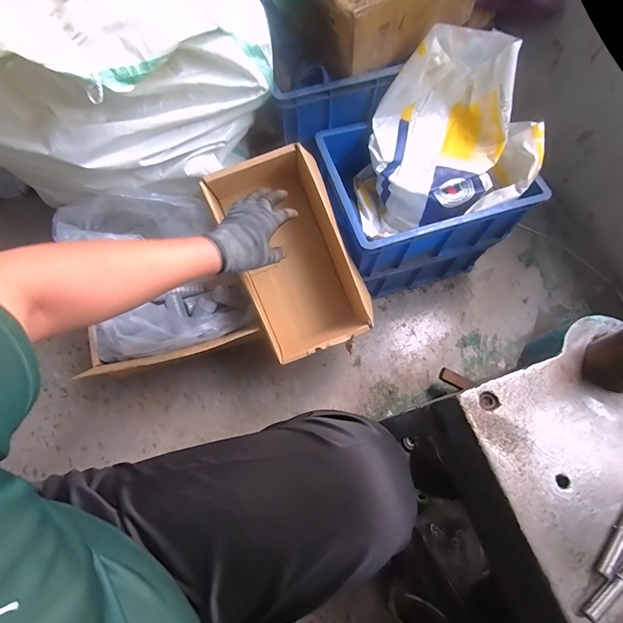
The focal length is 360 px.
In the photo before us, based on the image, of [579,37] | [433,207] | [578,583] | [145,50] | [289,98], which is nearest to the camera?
[578,583]

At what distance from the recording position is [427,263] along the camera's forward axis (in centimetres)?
80.8

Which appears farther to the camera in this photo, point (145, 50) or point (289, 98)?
point (289, 98)

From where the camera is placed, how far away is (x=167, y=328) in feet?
2.213

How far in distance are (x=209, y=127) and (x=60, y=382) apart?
2.156ft

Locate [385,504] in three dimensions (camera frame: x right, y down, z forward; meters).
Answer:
(0.064, 0.168, 0.312)

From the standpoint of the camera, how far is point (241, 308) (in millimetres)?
773

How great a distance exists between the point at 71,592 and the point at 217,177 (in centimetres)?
60.8

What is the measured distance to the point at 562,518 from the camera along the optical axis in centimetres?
35.8

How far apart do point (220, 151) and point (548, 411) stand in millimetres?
692

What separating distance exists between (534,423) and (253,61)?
655mm

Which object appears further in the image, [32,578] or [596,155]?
[596,155]

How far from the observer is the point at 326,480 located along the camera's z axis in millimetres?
328

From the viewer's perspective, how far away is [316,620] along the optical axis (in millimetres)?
686

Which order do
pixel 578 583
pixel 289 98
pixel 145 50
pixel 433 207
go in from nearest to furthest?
pixel 578 583
pixel 145 50
pixel 289 98
pixel 433 207

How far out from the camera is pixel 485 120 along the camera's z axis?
2.370 feet

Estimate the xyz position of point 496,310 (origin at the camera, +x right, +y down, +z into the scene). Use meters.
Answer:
(0.475, -0.002, 0.917)

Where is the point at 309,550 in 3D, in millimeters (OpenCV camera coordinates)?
(-2, 207, 310)

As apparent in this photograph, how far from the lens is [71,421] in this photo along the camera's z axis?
0.795 meters

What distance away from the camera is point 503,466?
1.222ft

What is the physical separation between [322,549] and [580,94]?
1.136m

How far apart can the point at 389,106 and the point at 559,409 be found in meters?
0.619

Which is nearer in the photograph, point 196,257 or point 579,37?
point 196,257
